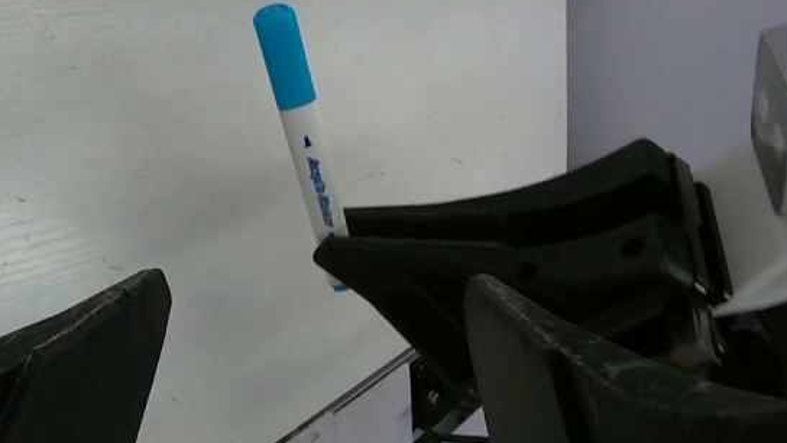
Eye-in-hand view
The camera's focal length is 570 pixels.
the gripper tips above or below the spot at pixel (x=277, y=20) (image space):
below
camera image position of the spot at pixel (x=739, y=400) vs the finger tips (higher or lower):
lower
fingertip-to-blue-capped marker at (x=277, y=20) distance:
75 millimetres
